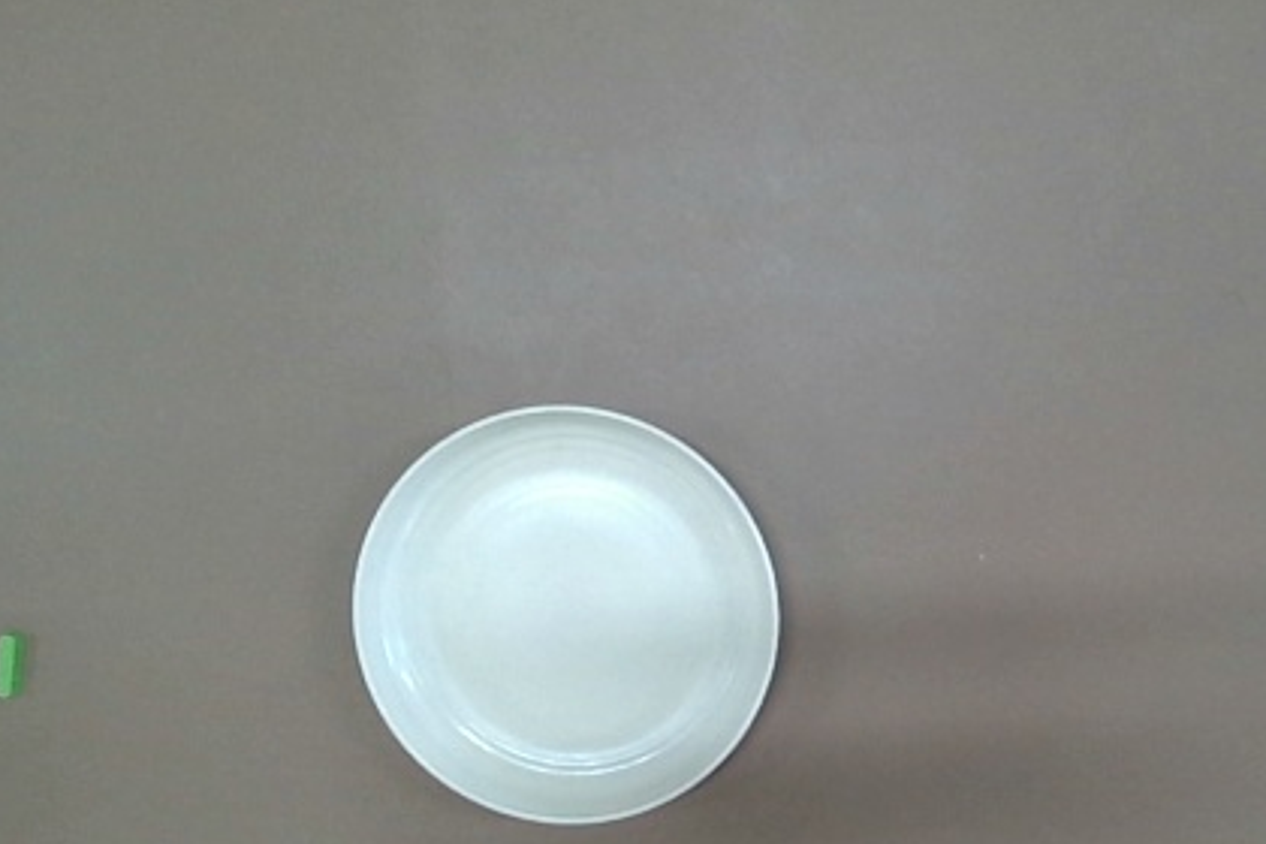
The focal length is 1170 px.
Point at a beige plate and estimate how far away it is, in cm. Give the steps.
Pixel: (568, 619)
Edges: (354, 616), (779, 616)
Span in the image = 779 - 354 = 425 px
Actual span ≈ 19.9 cm
Depth = focal length * actual span / span in the image = 1170 * 19.9 / 425 = 54.8 cm
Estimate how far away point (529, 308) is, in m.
0.549
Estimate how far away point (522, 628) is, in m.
0.567
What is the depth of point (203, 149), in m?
0.541
